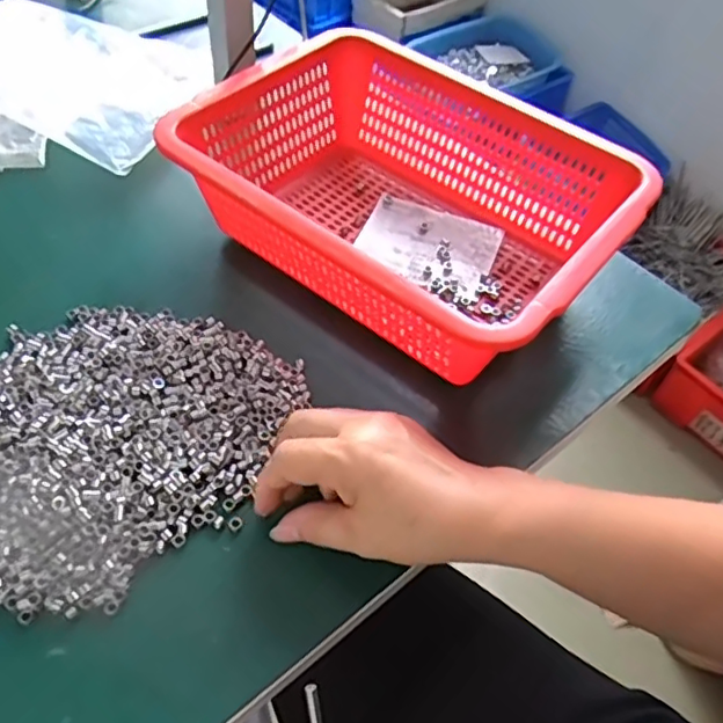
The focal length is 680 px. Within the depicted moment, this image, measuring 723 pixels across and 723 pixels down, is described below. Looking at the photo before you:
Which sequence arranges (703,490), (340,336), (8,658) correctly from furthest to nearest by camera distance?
(703,490), (340,336), (8,658)

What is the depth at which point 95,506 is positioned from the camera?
39.0 centimetres

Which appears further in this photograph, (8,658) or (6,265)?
(6,265)

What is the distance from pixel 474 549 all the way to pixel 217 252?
12.44 inches

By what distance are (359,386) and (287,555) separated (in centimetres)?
13.2

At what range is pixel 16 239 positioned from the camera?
0.541 metres

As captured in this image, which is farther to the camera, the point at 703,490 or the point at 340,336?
the point at 703,490

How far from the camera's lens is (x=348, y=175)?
610mm

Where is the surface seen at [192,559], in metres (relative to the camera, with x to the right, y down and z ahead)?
(-0.095, 0.112, 0.384)

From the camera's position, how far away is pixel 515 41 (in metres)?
1.891

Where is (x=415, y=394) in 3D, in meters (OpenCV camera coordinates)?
(0.037, 0.022, 0.460)

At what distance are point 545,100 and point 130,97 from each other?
4.774 feet

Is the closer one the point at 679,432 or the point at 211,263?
the point at 211,263

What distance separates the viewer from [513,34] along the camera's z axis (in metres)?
1.887

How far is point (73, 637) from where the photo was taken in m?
0.354

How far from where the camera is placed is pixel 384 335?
479 millimetres

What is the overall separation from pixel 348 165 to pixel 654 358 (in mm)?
310

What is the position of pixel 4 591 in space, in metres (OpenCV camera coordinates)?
(-0.190, 0.122, 0.361)

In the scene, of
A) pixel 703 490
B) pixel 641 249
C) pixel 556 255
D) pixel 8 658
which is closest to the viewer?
pixel 8 658

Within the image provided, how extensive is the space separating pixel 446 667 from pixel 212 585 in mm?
184

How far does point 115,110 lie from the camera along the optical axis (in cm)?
60.9

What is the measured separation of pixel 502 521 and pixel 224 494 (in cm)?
16.5

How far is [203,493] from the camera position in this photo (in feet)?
1.327
